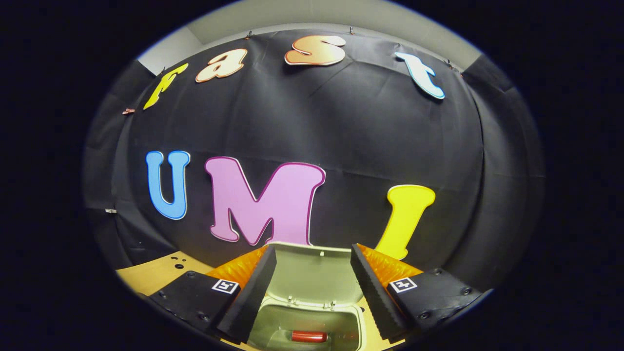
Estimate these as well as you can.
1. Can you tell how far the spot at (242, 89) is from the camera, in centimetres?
36.3 centimetres
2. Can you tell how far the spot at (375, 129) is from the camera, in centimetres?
35.2 centimetres
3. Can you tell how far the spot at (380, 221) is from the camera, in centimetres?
37.9 centimetres
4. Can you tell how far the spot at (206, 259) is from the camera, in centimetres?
49.2 centimetres
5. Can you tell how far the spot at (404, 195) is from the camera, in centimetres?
36.3 centimetres
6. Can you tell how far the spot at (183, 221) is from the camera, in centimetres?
43.8 centimetres
